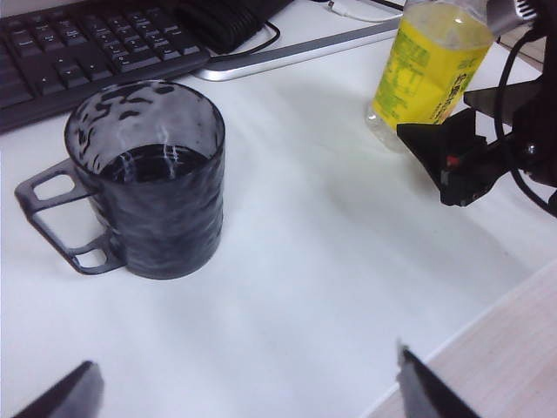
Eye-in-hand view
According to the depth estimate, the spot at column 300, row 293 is twenty-six centimetres from the camera.
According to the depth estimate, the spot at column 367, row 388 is twenty-three centimetres from the camera.
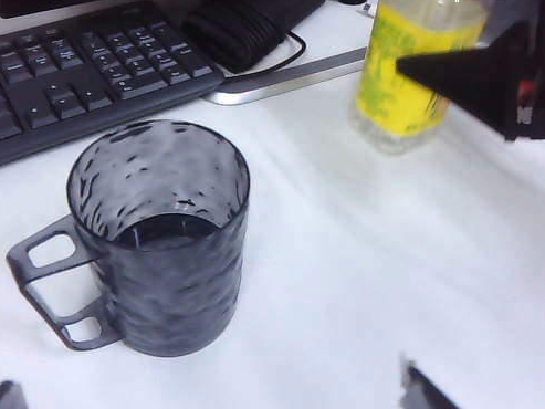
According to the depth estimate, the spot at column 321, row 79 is forty-three centimetres from the camera.
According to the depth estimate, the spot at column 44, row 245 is thirty centimetres from the camera.
